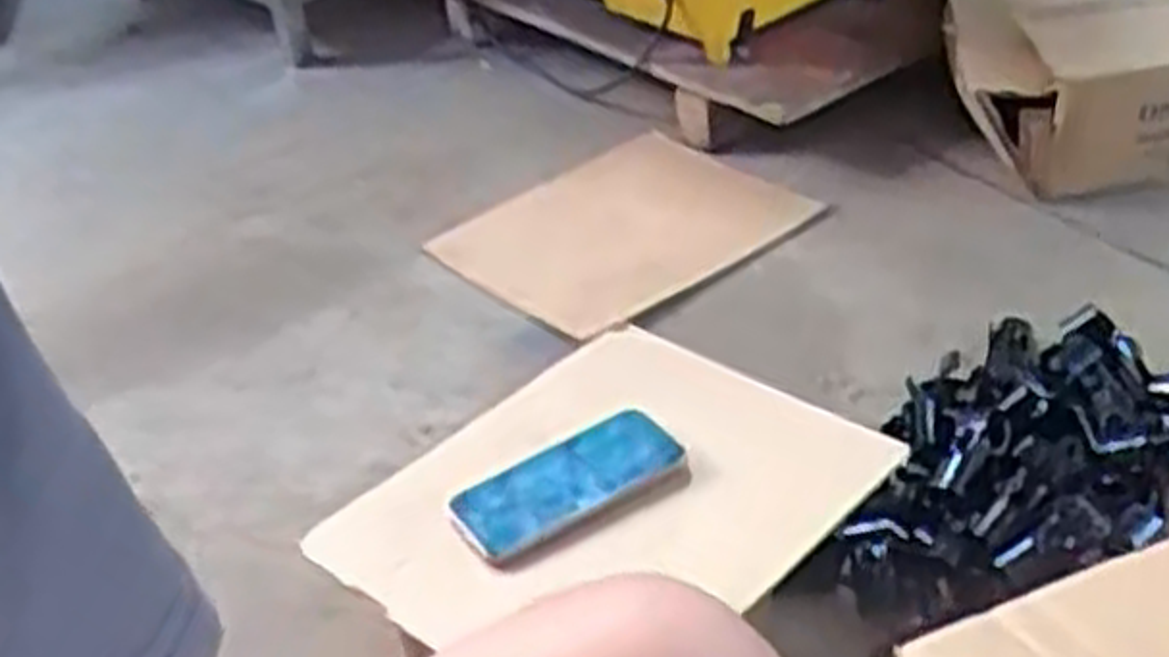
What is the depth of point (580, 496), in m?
0.900
